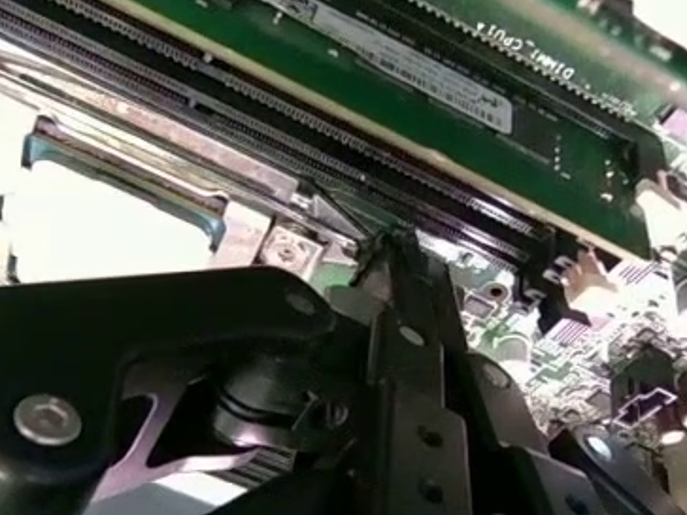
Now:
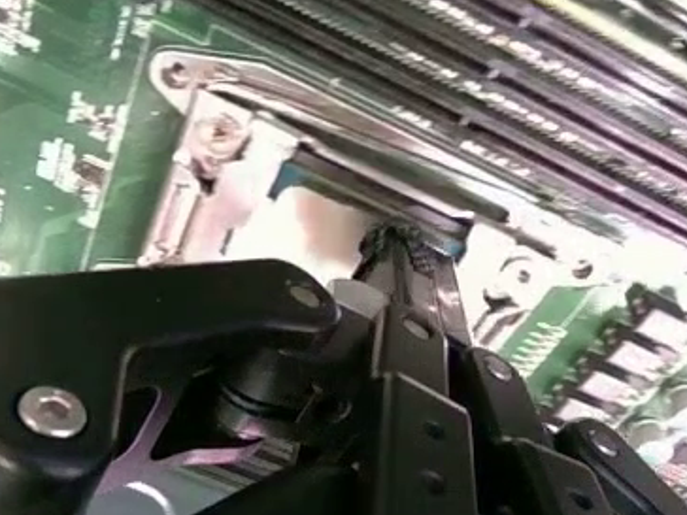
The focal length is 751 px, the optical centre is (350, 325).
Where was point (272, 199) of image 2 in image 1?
[28, 168]
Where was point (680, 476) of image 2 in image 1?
hidden
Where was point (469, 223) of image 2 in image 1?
[225, 201]
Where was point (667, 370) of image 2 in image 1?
hidden
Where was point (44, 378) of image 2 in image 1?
on the gripper
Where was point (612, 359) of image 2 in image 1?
hidden
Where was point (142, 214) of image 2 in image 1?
out of view
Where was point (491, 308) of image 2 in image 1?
hidden
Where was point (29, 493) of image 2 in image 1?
on the gripper
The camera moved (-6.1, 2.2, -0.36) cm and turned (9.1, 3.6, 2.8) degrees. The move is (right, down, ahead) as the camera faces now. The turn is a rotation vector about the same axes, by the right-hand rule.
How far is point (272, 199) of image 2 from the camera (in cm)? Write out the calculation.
Match in image 1: (28, 168)
Lens distortion: small
With the camera's turn undone = (28, 168) rotated by (-9.1, -3.6, -2.8) degrees = (-27, 304)
Shift in x = -27 - 272 = -299 px
Pixels from centre = -27 - 350 = -377 px
Depth = (focal length × move right - pixels from centre × move ahead) / shift = (751 × (-6.1) - (-377) × (-0.36)) / (-299) = (-4581.1 - 135.72) / (-299) = -4716.82 / (-299) = 15.8 cm
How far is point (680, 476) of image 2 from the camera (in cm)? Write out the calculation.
Match in image 1: hidden, so can't triangulate
Estimated depth ≈ 20.4 cm
